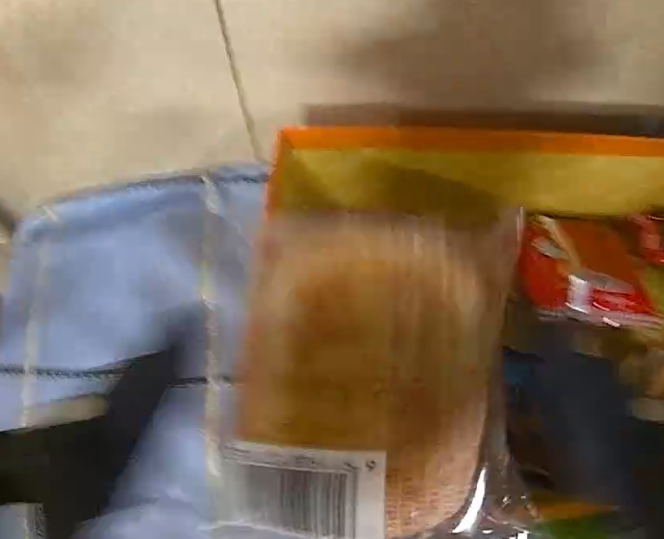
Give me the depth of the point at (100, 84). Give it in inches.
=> around 10 in
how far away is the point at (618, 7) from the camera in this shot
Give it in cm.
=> around 21 cm
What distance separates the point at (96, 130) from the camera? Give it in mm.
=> around 272 mm
